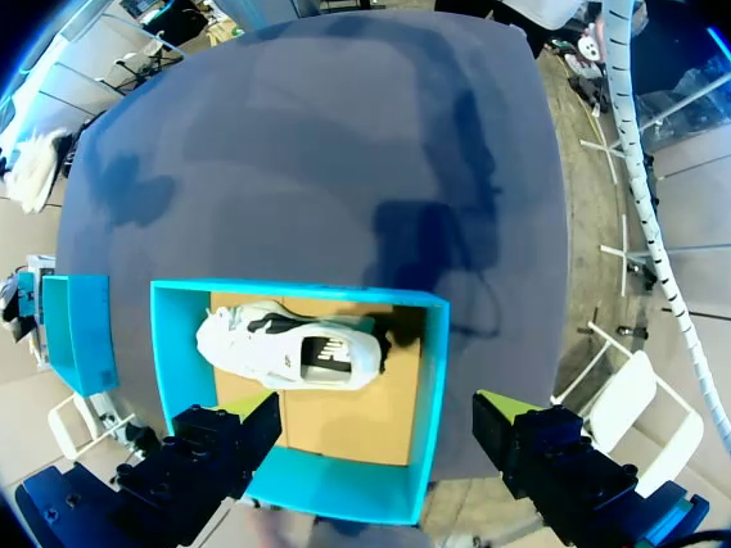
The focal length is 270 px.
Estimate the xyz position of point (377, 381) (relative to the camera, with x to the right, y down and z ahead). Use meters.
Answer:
(0.016, 0.160, 0.381)

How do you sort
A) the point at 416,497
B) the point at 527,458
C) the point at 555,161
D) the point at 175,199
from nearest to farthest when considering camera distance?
the point at 527,458 < the point at 416,497 < the point at 555,161 < the point at 175,199

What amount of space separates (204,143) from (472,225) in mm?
528

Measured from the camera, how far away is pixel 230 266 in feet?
1.377

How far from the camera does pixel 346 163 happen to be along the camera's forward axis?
1.314 ft

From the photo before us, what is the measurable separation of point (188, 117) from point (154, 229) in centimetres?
26.7

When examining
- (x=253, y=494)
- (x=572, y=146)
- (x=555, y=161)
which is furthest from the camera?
(x=572, y=146)

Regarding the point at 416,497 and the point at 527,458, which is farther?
the point at 416,497

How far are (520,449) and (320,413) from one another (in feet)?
1.273

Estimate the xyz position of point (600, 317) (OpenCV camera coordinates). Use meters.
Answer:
(1.237, 0.206, 1.022)

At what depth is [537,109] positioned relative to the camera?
14.34 inches

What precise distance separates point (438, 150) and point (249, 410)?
0.417 meters

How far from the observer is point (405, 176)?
0.389m

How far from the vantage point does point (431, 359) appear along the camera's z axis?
0.948 ft

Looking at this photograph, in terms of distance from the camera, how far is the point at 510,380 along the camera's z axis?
361 millimetres

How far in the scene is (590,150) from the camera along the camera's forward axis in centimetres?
103.5

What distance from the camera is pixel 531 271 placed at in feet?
1.189

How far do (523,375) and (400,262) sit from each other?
26.9 cm

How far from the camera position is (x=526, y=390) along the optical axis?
0.357 metres

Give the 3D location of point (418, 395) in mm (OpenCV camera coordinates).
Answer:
(74, 172, 351)

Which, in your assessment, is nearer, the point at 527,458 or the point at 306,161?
the point at 527,458

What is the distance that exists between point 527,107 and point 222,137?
1.896 ft

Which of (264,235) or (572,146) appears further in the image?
(572,146)
